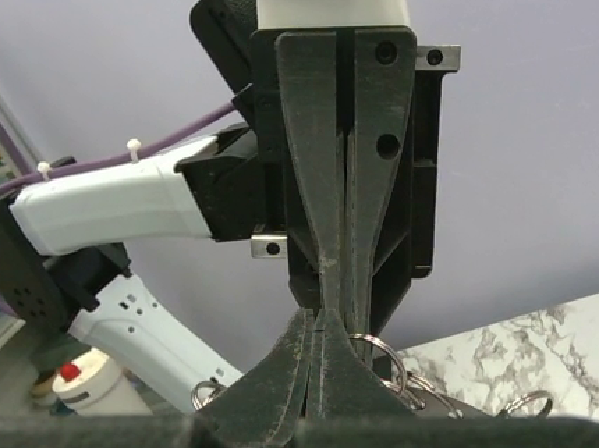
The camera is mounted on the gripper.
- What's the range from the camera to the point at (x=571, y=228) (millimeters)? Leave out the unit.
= 689
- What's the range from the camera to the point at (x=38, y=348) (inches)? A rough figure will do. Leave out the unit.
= 114
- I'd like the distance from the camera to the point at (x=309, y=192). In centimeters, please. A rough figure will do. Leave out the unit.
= 19
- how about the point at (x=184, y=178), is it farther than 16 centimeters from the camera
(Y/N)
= Y
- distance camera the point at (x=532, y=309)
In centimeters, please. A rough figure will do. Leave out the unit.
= 74
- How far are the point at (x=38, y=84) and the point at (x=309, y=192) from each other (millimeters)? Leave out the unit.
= 637
